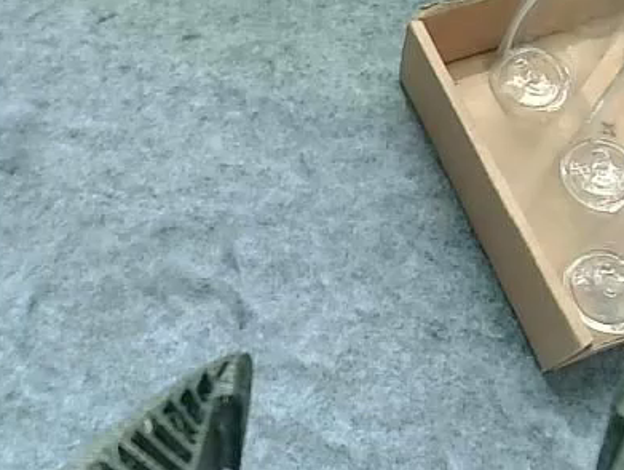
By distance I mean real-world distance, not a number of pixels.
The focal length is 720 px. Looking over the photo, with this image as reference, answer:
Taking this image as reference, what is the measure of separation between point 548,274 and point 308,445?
0.111m

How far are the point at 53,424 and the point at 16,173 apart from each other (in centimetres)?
11.0

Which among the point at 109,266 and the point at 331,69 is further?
the point at 331,69

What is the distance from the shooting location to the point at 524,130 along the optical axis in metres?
0.333

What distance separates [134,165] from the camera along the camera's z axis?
1.042 ft

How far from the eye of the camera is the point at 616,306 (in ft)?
0.987

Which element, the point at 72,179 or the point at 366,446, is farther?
the point at 72,179

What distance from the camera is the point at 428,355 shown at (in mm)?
293

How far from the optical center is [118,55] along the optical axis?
0.339 metres

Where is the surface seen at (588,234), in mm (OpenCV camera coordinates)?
(121, 0, 314)

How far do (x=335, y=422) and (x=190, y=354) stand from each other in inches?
2.52

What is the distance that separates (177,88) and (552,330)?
0.639ft

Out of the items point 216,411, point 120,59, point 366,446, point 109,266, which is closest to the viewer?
point 216,411

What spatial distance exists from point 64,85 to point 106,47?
0.089 feet

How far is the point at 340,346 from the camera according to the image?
292 millimetres

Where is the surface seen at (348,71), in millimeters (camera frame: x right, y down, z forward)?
(17, -78, 341)

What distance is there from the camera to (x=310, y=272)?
0.994 ft

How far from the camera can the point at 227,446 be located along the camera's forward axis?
0.114 m

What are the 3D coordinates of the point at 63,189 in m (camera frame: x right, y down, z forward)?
(-0.107, -0.020, 0.312)

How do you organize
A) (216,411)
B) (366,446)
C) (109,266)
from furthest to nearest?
(109,266), (366,446), (216,411)

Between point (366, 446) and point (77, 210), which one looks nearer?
point (366, 446)

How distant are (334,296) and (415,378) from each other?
0.047 metres

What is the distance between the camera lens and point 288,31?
349mm
